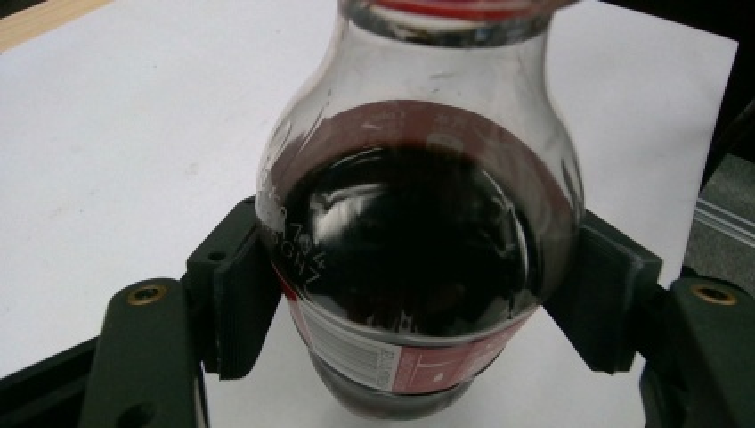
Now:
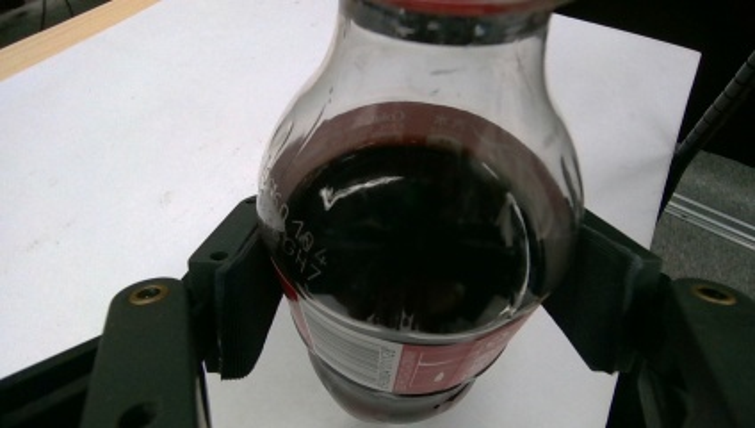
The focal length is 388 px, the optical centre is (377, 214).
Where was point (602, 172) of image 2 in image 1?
[637, 159]
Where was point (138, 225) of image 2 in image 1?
[163, 196]
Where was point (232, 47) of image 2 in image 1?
[255, 19]
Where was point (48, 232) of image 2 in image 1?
[72, 200]
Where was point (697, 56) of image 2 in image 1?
[734, 45]
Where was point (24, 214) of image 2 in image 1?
[46, 181]
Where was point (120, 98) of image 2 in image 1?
[141, 67]
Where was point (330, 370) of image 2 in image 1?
on the gripper
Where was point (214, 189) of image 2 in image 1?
[241, 162]
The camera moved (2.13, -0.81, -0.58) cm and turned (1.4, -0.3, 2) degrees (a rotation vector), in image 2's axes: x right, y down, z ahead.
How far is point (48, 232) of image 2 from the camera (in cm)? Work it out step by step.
In image 1: (72, 200)
Lens distortion: small
Without the rotation = (72, 200) rotated by (-1.4, 0.3, -2) degrees = (75, 220)
Disparity in x = 75 - 48 = 27 px
Pixels from centre = 75 - 377 = -302 px
Depth = (focal length * move right - pixels from centre * move ahead) / disparity = (388 * 2.13 - (-302) * (-0.58)) / 27 = (826.44 - 175.16) / 27 = 651.28 / 27 = 24.1 cm
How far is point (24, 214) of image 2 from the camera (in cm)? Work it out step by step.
In image 1: (46, 181)
Lens distortion: small
Without the rotation = (46, 181) rotated by (-1.4, 0.3, -2) degrees = (49, 202)
Disparity in x = 49 - 24 = 25 px
Pixels from centre = 49 - 377 = -328 px
Depth = (focal length * move right - pixels from centre * move ahead) / disparity = (388 * 2.13 - (-328) * (-0.58)) / 25 = (826.44 - 190.24) / 25 = 636.2 / 25 = 25.4 cm
